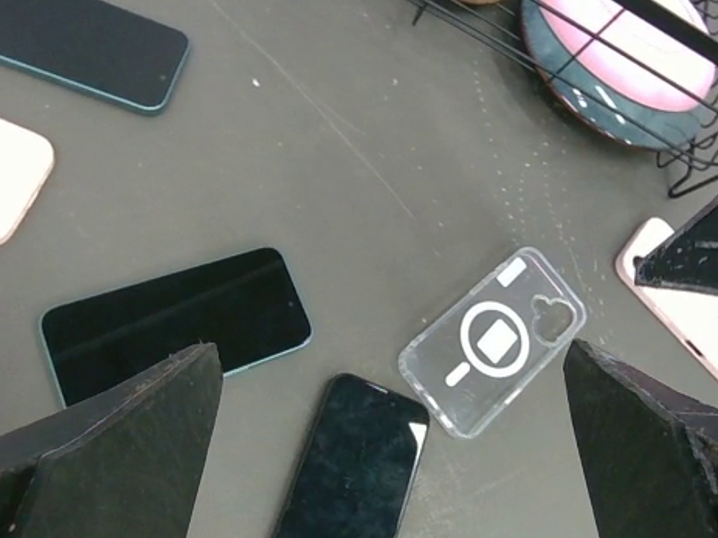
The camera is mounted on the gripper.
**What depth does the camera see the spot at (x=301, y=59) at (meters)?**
Roughly 0.468 meters.

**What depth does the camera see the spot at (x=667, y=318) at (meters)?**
Roughly 0.488 meters.

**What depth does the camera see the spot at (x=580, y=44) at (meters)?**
Roughly 0.501 meters.

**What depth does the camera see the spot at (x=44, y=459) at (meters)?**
Roughly 0.080 meters.

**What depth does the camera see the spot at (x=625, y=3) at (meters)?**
Roughly 0.382 meters.

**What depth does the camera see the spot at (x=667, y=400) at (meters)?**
Roughly 0.100 meters.

